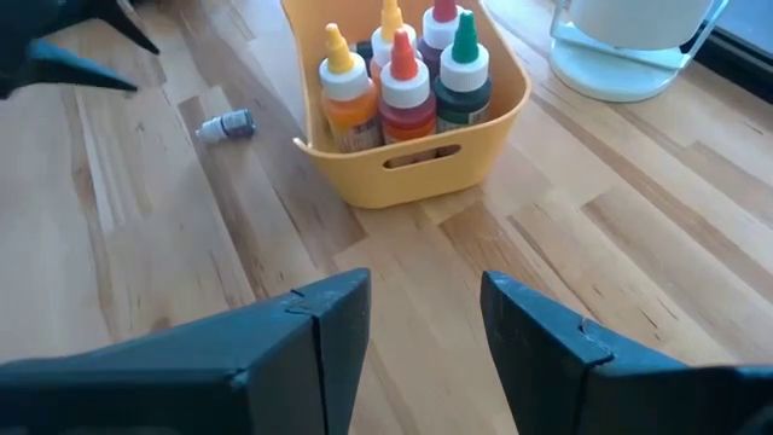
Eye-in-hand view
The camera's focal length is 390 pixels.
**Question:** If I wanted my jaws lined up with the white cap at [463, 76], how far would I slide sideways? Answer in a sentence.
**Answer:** Relative to the jaws, the side-to-side position of the white cap at [463, 76] is 0.03 m to the right.

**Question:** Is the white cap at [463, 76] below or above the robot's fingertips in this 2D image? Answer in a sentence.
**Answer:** In the 2D image, the white cap at [463, 76] is above the robot's fingertips.

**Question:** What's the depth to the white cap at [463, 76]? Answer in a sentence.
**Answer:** The white cap at [463, 76] is at a depth of 0.22 m.

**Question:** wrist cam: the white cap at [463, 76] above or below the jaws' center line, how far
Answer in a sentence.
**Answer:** According to the wrist camera, the white cap at [463, 76] sits relative to the claw's center line at 0.05 m up.

